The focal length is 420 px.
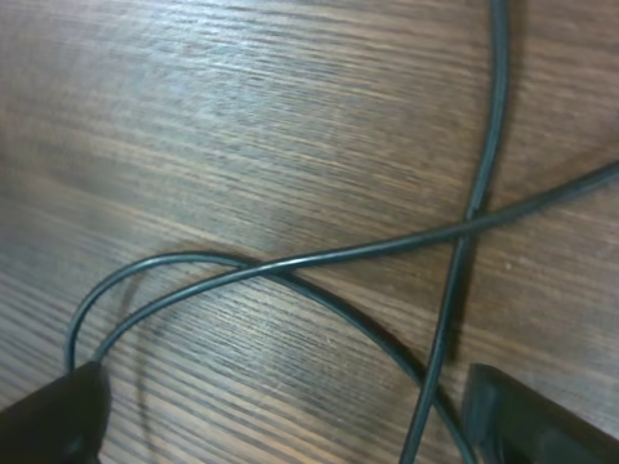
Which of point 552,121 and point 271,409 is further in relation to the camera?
point 271,409

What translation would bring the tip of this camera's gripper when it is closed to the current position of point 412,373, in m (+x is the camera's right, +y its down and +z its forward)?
(0.031, 0.003, 0.017)

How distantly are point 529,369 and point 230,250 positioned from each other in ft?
0.276

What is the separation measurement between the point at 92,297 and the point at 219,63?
0.097 m

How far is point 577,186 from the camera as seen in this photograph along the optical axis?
8.9cm

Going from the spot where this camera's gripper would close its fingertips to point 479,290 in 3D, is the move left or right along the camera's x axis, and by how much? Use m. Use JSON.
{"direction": "right", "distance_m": 0.045}

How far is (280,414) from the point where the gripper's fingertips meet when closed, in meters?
0.044

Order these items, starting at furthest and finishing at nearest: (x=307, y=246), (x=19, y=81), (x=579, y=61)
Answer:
(x=19, y=81) → (x=307, y=246) → (x=579, y=61)

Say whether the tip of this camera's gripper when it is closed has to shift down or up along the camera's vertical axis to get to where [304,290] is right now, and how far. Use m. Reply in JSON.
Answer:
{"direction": "up", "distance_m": 0.018}

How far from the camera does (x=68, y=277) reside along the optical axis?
0.153 m

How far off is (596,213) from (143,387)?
0.492ft

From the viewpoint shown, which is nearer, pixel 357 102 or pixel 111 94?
pixel 357 102

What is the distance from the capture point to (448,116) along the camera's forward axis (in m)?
0.095

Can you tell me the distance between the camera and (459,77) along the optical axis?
9.2 centimetres

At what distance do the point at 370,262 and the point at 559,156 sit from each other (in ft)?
0.157

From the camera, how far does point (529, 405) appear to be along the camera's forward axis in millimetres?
74

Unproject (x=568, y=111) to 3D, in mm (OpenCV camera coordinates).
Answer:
(53, -25, 87)

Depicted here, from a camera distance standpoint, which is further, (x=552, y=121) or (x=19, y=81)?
(x=19, y=81)

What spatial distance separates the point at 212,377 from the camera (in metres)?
0.139

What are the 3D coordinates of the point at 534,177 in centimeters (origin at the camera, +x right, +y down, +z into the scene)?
(4.8, -1.2, 9.2)

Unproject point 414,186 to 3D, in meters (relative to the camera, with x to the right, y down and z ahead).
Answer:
(0.025, -0.011, 0.101)

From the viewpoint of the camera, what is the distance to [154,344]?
0.145 m

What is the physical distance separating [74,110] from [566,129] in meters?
0.139

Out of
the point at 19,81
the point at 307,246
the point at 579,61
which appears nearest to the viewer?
the point at 579,61

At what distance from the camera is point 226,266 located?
127mm

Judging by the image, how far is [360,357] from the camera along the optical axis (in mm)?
117
